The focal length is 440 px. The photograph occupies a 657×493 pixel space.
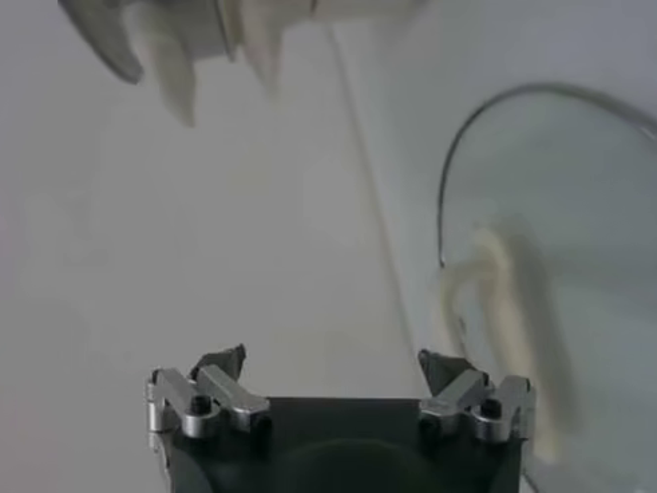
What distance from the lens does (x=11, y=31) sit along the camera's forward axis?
545mm

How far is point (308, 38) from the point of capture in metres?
0.573

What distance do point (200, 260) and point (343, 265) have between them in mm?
191

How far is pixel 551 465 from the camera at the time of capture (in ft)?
1.054

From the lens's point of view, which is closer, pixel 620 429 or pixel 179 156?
pixel 620 429

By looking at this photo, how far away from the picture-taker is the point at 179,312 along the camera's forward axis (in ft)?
1.903

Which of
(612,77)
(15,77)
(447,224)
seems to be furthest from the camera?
(15,77)

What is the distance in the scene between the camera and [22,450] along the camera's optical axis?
56.7cm

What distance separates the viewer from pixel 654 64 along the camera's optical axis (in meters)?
0.171

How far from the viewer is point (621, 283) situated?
21.5cm

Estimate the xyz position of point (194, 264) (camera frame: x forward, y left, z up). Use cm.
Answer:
(58.0, 17.8, -2.4)

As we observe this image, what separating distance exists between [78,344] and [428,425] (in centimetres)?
56.0

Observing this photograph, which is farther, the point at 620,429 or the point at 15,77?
the point at 15,77

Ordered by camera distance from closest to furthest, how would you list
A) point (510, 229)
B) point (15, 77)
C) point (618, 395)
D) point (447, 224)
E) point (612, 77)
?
point (612, 77) < point (618, 395) < point (510, 229) < point (447, 224) < point (15, 77)

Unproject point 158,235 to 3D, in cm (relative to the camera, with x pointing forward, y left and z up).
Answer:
(57.4, 22.5, 1.5)

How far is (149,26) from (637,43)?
0.226 meters

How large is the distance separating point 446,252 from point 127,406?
1.527ft

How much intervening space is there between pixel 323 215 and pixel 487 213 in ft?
0.993

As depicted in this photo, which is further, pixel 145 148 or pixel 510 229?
pixel 145 148

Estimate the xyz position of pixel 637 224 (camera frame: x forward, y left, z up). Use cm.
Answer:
(19.7, -13.7, 1.0)

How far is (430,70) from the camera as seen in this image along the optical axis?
34.4 cm

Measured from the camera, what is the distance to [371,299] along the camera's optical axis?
601 mm

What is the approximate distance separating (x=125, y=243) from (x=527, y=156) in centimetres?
49.8
